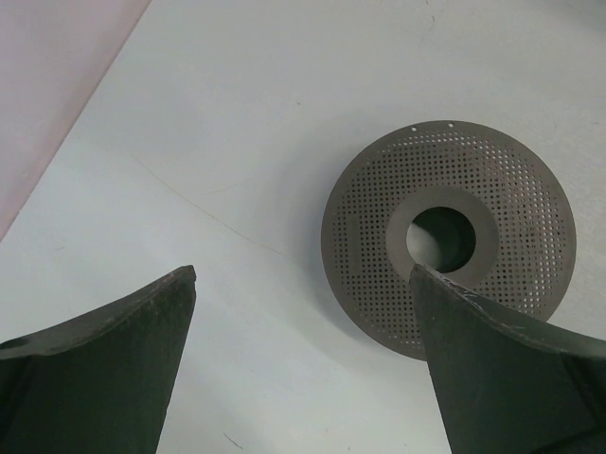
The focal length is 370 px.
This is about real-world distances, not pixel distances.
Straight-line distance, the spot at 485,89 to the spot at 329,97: one hundred fifty-seven millimetres.
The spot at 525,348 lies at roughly seventy-two millimetres from the camera.
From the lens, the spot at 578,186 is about three hundred forty-four millimetres away.
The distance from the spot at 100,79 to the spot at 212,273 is two hundred eighty-six millimetres.
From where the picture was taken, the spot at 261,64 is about four hundred fourteen millimetres away.
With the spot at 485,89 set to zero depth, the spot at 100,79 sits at ninety-three millimetres.
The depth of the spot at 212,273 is four hundred ten millimetres.
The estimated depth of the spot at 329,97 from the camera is three hundred ninety-six millimetres.
